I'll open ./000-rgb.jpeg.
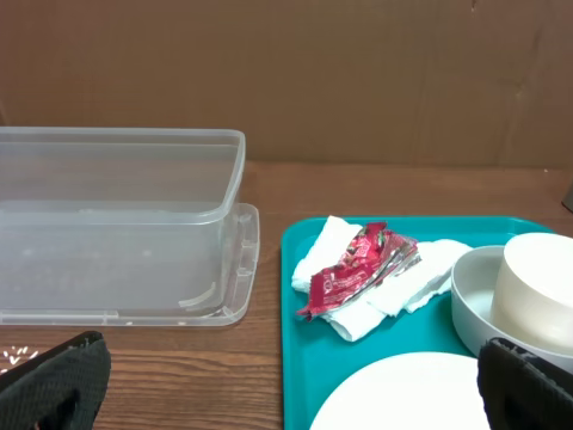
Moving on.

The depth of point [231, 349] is 30.1 cm.
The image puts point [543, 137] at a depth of 59.1 cm.
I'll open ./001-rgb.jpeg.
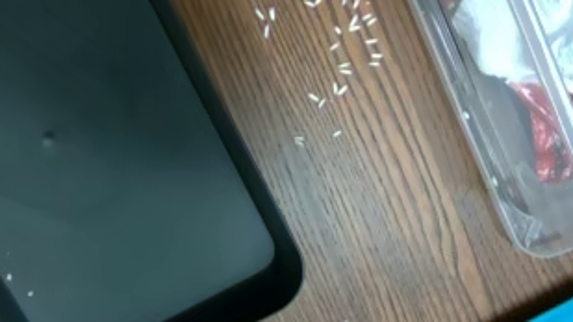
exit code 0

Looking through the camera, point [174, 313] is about 34.4 cm away.
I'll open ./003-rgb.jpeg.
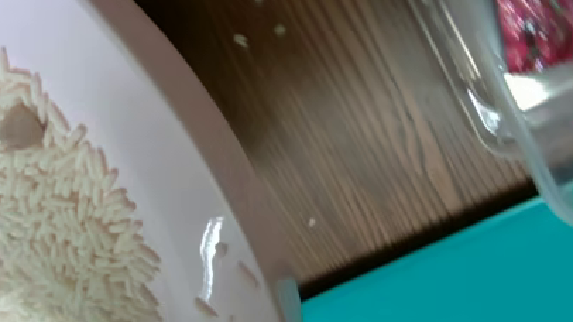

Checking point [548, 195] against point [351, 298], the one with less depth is point [548, 195].
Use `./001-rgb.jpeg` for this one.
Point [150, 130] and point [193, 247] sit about 7.0 cm from each other.
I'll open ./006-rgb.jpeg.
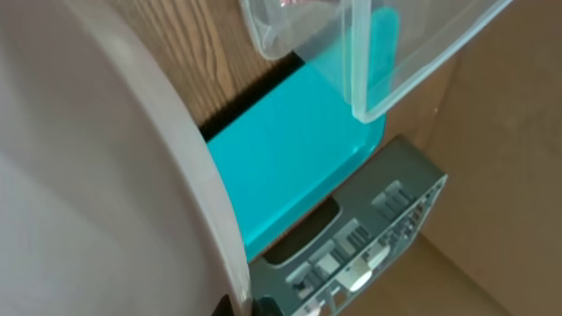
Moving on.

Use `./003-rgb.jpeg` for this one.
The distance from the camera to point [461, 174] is 26.3 cm.
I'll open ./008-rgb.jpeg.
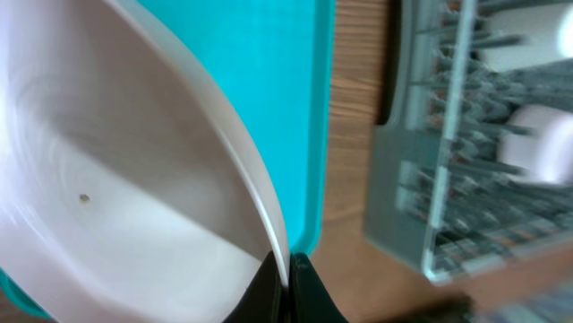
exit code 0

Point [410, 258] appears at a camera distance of 33.6 cm.
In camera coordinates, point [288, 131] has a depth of 31.8 cm.
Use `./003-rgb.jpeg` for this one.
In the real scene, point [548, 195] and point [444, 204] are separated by 12.0 cm, point to point.
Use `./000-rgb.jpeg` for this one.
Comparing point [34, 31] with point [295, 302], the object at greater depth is point [34, 31].
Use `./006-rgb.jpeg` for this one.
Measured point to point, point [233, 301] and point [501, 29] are 60.3 cm apart.
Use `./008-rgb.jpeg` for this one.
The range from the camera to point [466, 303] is 51.2 cm.
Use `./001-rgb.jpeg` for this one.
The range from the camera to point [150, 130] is 32.9 cm.
